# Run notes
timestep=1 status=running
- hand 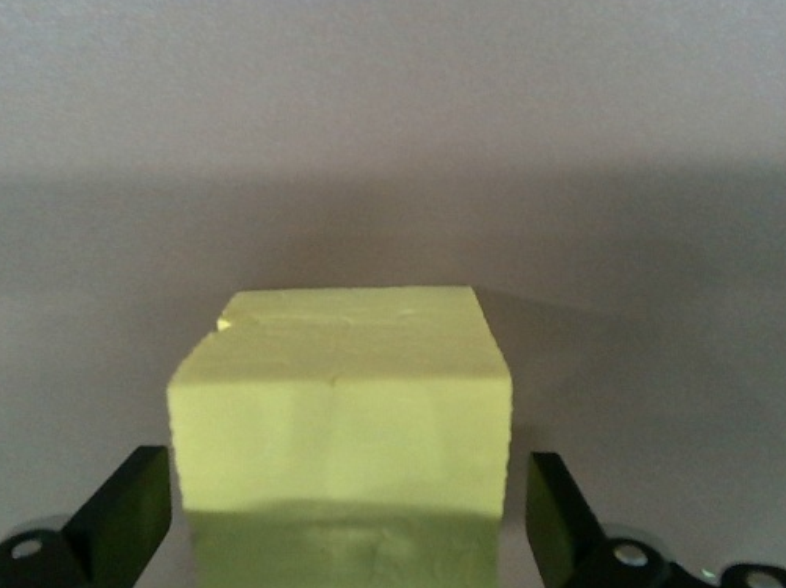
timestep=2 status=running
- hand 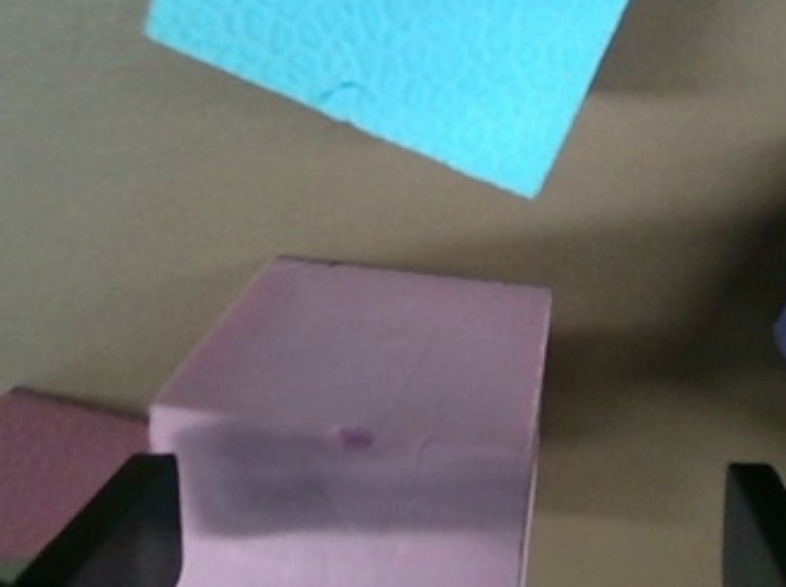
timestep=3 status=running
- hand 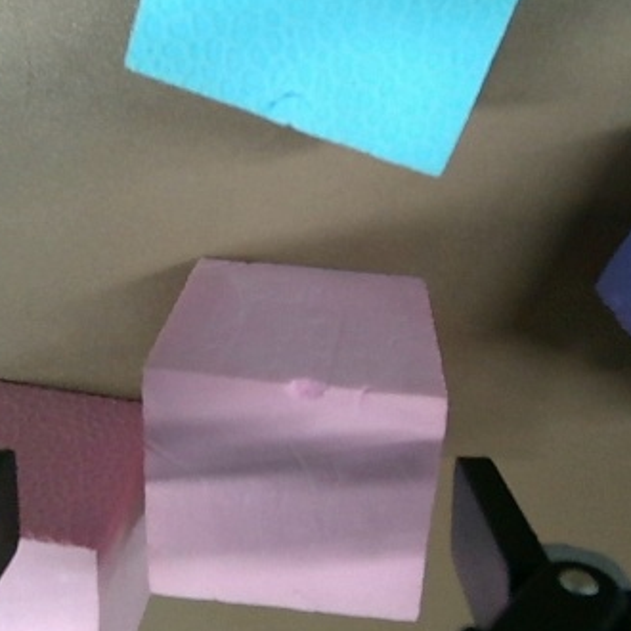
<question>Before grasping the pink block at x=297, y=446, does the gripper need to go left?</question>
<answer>no</answer>
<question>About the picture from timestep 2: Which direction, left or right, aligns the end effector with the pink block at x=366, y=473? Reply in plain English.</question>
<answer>Hmm, left.</answer>
